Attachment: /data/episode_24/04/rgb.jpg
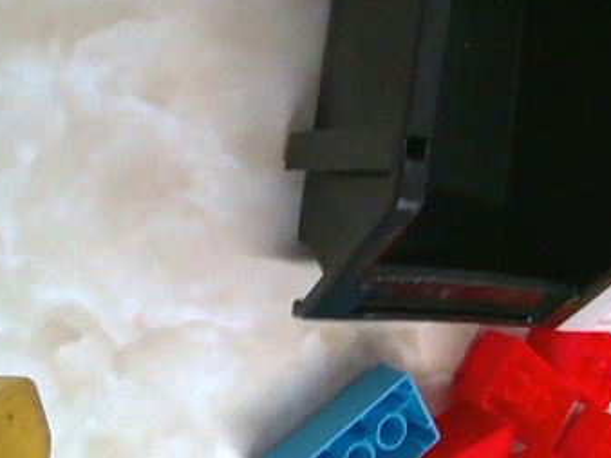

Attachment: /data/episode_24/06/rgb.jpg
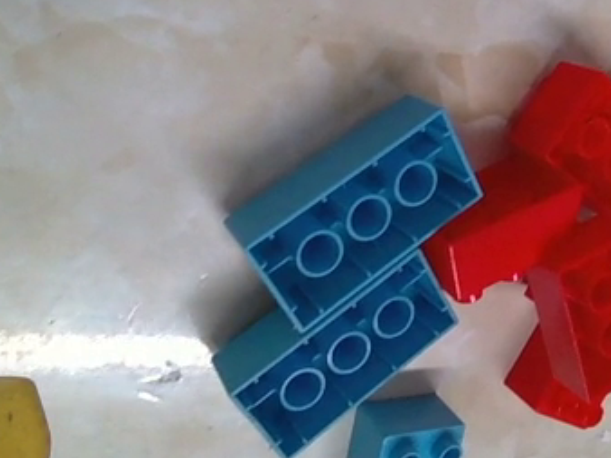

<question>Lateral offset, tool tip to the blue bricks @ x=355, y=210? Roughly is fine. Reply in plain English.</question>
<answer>For the blue bricks @ x=355, y=210: 12 mm left.</answer>
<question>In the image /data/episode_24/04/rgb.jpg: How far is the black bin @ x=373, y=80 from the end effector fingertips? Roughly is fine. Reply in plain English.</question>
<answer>roughly 145 mm</answer>
